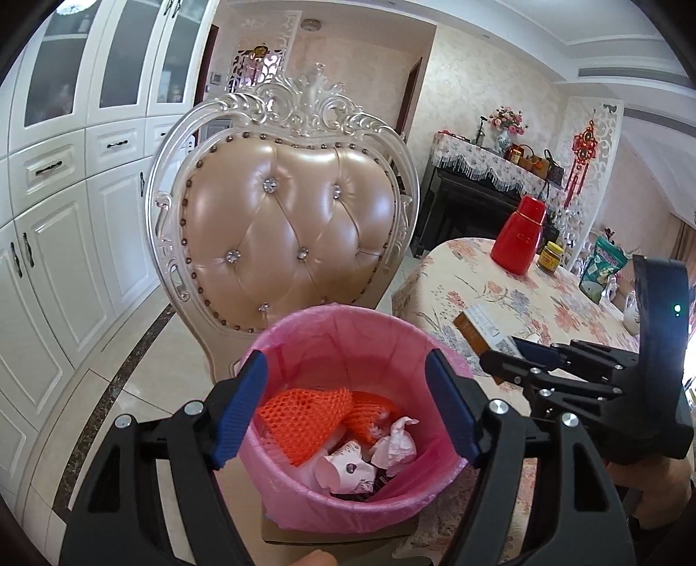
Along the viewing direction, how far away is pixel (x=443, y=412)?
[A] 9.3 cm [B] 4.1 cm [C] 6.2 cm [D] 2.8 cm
[A] 9.3 cm

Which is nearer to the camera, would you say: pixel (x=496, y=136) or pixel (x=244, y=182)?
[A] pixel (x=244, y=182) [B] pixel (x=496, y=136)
[A] pixel (x=244, y=182)

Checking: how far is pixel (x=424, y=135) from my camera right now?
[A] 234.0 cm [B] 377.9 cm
[A] 234.0 cm

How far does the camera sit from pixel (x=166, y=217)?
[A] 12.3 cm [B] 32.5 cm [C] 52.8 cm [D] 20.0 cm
[B] 32.5 cm

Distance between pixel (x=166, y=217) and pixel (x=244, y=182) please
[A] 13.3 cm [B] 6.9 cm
[A] 13.3 cm

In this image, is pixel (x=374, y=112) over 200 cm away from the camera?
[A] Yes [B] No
[A] Yes

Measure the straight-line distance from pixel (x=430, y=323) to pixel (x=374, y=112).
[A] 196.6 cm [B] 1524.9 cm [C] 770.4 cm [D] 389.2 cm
[D] 389.2 cm

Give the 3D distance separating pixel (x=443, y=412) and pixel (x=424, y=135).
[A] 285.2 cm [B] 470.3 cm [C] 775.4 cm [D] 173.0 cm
[A] 285.2 cm

